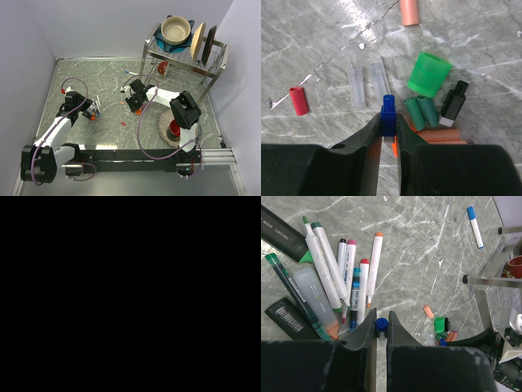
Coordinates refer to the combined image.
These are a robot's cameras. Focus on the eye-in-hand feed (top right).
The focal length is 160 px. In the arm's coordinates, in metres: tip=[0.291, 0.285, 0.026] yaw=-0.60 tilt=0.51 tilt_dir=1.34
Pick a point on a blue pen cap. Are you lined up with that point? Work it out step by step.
Blue pen cap: pixel (388, 114)
Where the gripper would land: (388, 117)
Error right in the picture ≈ 0.005 m
Error up in the picture ≈ 0.014 m
Picture right, in the arm's axes = (cos(yaw), sin(yaw)) = (cos(-0.60), sin(-0.60)) = (0.825, -0.565)
Picture up, in the arm's axes = (-sin(yaw), cos(yaw)) = (0.565, 0.825)
Move = error right × picture right + error up × picture up = 0.005 × (0.825, -0.565) + 0.014 × (0.565, 0.825) = (0.012, 0.009) m
Target = tip + move = (0.291, 0.285) + (0.012, 0.009) = (0.303, 0.294) m
Length of the move = √(0.012² + 0.009²) = 0.015 m
Lined up (within 0.02 m)? 0.015 < 0.02, so yes
